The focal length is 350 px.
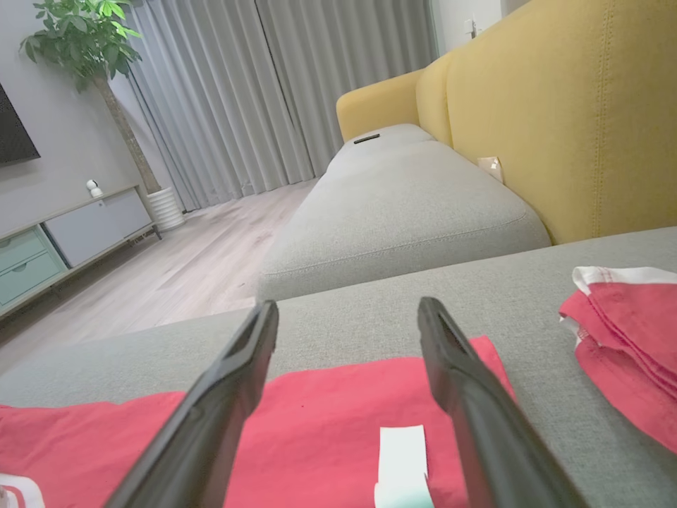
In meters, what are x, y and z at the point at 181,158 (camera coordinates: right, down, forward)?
(-1.757, -1.065, 3.988)

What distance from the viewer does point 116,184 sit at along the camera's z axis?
10.456ft

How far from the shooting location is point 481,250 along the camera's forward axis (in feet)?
1.918

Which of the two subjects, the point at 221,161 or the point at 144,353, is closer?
the point at 144,353

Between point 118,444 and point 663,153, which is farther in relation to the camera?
point 663,153

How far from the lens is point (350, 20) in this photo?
130.33 inches

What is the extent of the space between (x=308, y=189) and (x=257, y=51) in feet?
4.731

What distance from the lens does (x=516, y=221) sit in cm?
59.6

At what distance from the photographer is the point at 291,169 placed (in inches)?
153.26

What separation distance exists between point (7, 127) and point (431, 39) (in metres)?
3.373

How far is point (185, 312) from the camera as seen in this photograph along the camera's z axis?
4.834ft

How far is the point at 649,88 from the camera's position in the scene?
1.385ft

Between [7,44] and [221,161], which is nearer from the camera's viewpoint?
[7,44]

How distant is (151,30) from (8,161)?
2.085m

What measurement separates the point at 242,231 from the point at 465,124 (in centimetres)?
176.2

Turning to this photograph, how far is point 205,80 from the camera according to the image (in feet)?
11.957

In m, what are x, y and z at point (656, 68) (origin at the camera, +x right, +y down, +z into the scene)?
(0.384, -0.226, 0.413)

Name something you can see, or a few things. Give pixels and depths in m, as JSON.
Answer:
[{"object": "garment", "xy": [328, 422], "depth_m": 0.208}]
